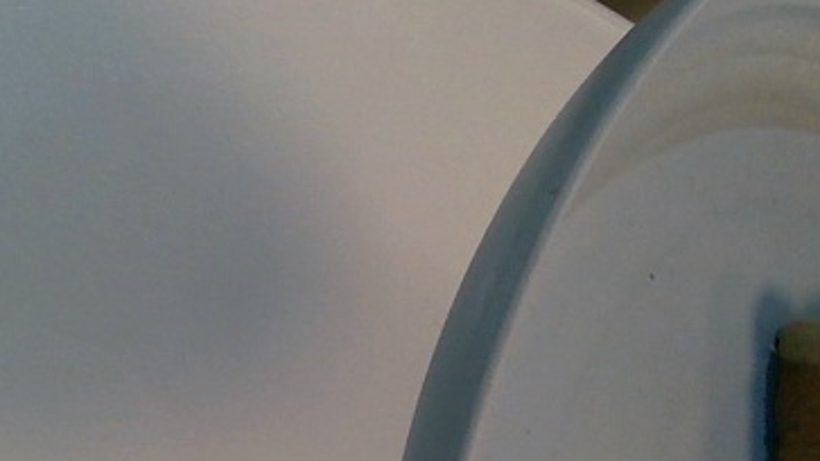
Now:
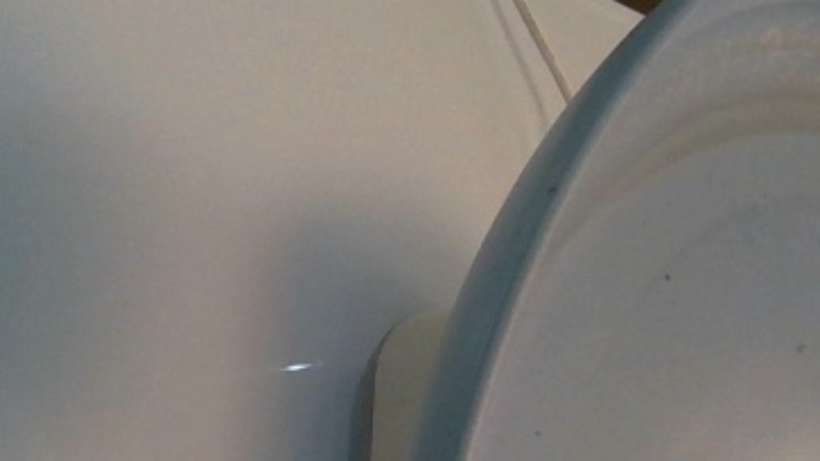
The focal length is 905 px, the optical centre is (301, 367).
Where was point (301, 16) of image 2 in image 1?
[519, 137]
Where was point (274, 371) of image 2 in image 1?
out of view
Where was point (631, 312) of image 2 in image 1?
moved
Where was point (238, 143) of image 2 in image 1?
[448, 258]
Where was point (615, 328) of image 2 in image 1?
moved
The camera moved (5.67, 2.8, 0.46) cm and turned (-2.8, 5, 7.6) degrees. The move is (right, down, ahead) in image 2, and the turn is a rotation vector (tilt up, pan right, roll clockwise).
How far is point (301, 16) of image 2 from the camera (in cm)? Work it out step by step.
In image 1: (519, 137)
Lens distortion: small
With the camera's turn undone = (519, 137) rotated by (2.8, -5, -7.6) degrees = (405, 72)
Parallax in x = 405 - 301 = 104 px
Pixels from centre = 405 - 301 = 104 px
Depth = (focal length * move right - pixels from centre * move ahead) / parallax = (905 * 5.67 - 104 * 0.46) / 104 = (5131.35 - 47.84) / 104 = 5083.51 / 104 = 48.9 cm
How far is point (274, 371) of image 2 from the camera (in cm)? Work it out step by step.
In image 1: out of view, so can't triangulate
Depth by eye: about 44.3 cm
